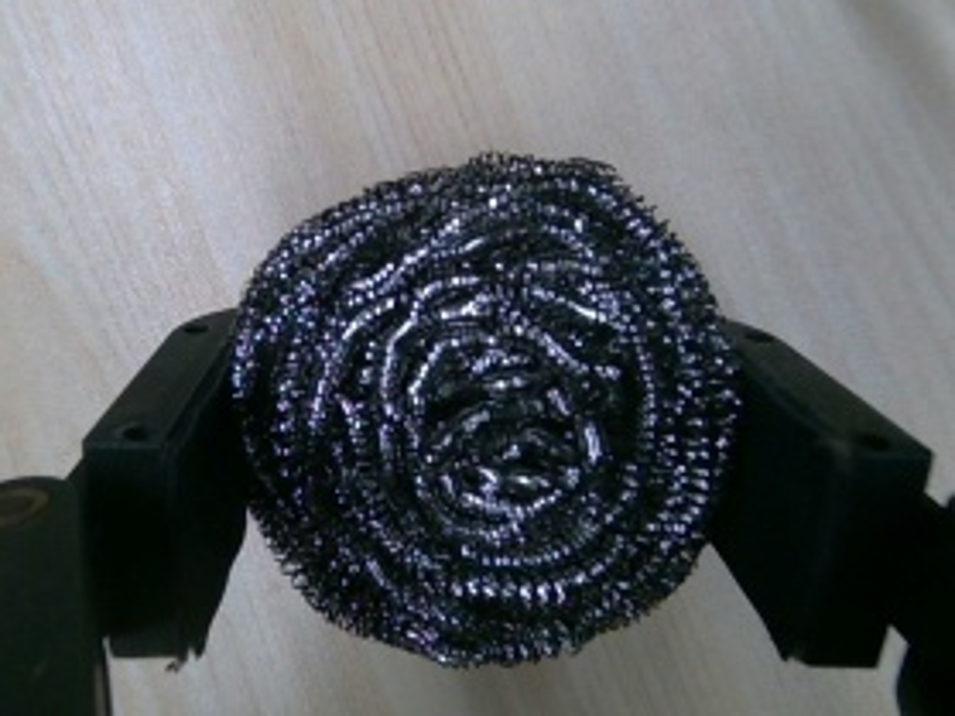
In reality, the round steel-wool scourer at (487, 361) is 5 centimetres wide.
